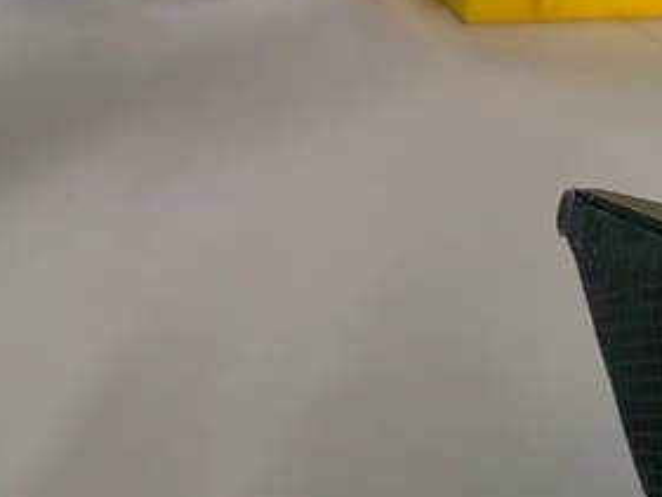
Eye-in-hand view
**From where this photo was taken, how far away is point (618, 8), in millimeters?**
421 millimetres.

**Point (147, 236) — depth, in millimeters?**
257 millimetres.

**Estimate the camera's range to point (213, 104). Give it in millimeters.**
327 millimetres.

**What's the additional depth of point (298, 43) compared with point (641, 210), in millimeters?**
285 millimetres.

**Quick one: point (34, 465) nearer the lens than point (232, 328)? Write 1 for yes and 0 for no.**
1

